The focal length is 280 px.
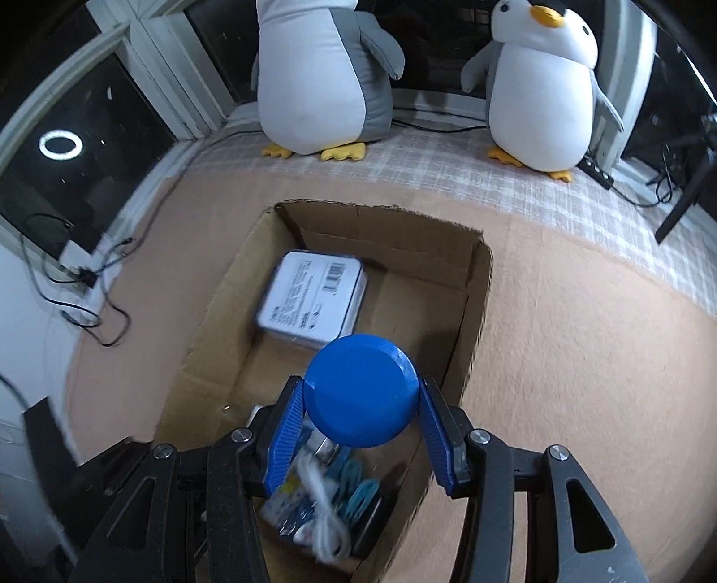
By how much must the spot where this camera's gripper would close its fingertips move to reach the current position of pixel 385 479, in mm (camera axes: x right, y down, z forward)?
(16, 77, 34)

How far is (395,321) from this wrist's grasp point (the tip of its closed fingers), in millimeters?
82

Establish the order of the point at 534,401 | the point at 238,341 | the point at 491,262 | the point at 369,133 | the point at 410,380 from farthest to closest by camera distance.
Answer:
the point at 369,133 → the point at 238,341 → the point at 534,401 → the point at 491,262 → the point at 410,380

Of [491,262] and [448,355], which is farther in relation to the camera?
[448,355]

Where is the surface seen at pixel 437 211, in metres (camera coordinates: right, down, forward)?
(0.072, -0.093, 0.240)

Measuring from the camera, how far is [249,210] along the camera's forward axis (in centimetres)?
29.8

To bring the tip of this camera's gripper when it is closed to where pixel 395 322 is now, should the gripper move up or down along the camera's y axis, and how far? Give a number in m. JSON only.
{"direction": "up", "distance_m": 0.029}

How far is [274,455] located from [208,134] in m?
0.65

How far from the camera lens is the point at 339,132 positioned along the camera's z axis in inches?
10.78

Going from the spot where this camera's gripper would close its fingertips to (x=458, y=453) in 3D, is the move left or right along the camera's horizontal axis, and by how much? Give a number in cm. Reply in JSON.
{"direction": "right", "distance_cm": 2.7}

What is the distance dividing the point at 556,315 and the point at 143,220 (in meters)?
0.61

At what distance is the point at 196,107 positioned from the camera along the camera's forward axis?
1.233ft

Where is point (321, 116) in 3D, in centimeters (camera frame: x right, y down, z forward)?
(-4.4, -21.8, 25.2)

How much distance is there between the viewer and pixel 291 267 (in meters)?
0.21

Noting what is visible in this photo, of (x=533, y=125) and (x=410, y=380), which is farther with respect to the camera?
(x=533, y=125)

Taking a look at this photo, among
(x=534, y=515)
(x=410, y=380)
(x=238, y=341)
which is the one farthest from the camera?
(x=238, y=341)

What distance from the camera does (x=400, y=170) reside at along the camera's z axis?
0.27 metres

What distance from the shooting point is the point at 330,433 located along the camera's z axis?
0.11m

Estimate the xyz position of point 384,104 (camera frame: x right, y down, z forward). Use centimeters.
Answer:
(2.9, -24.3, 25.9)

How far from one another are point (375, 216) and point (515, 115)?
7.54 inches

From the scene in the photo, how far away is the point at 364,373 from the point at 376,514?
10.6cm

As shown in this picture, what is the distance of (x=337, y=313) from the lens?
0.608 feet

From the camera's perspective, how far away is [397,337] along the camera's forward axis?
0.646 feet

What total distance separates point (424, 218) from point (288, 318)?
0.371 ft

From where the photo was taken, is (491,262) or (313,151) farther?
(313,151)

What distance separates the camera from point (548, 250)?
0.665ft

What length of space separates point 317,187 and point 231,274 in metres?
0.16
